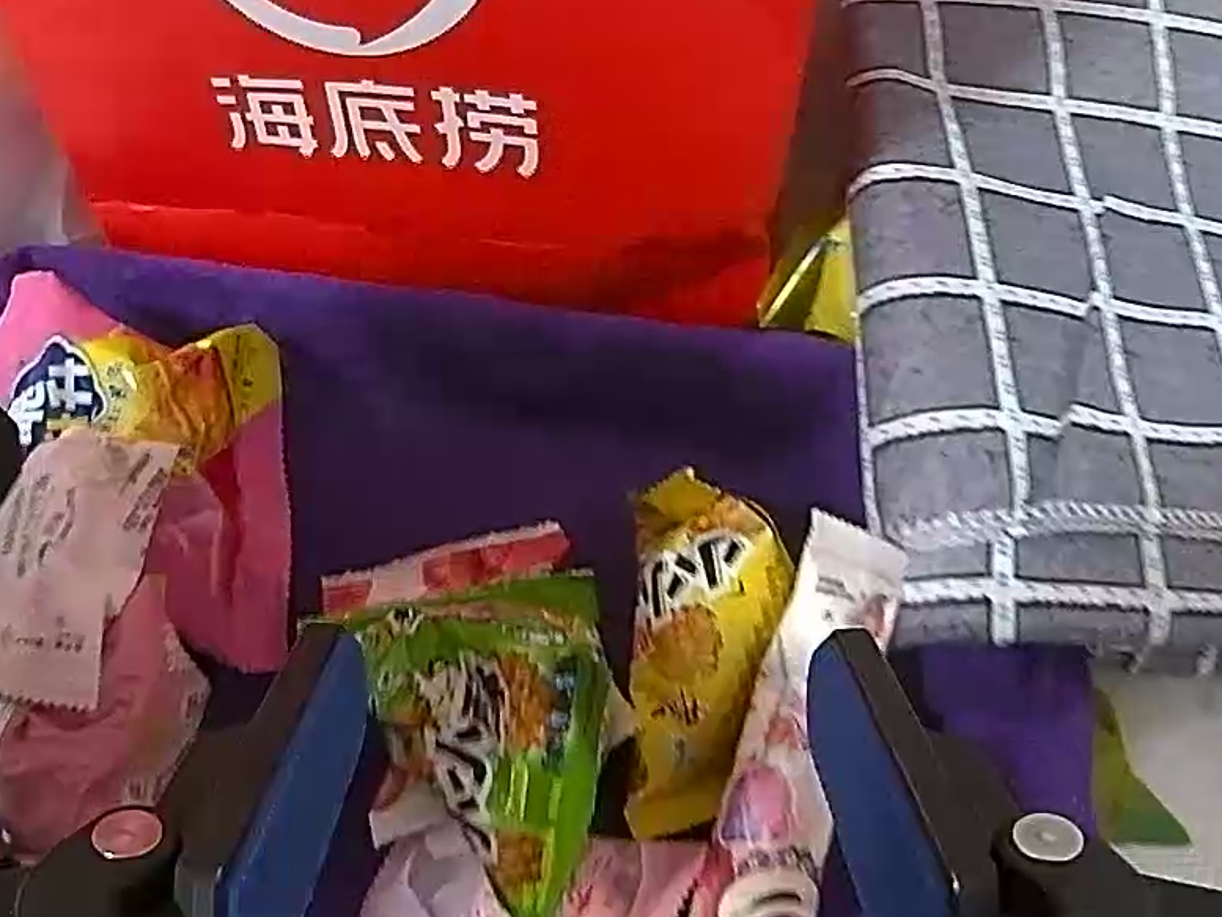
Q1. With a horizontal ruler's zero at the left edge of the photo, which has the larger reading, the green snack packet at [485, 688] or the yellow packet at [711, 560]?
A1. the yellow packet

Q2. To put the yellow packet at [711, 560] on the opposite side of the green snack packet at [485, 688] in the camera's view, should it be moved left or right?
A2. left

